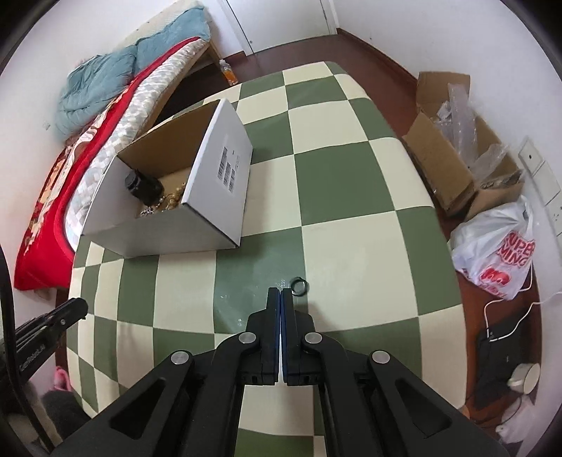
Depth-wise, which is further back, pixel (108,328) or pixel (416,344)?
Pixel (108,328)
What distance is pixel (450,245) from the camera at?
Around 18.6 in
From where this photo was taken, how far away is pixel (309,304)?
Around 5.7 in
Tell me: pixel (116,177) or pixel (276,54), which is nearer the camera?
Pixel (116,177)
